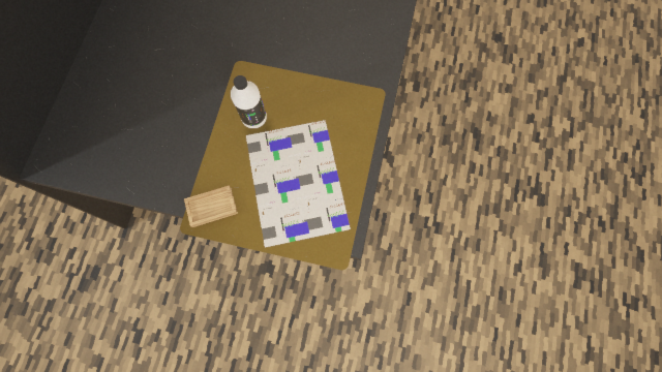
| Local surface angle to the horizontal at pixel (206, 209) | 0 deg |
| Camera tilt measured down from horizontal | 73 deg |
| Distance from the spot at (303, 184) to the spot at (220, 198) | 20.6 centimeters |
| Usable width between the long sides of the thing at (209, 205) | 5.6 centimeters |
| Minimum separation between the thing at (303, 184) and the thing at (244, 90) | 1.6 centimeters |
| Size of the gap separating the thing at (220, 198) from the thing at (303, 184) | 5.1 centimeters |
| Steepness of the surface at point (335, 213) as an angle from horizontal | 0 deg |
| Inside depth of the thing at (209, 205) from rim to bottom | 1.0 centimeters |
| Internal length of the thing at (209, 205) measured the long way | 9.8 centimeters |
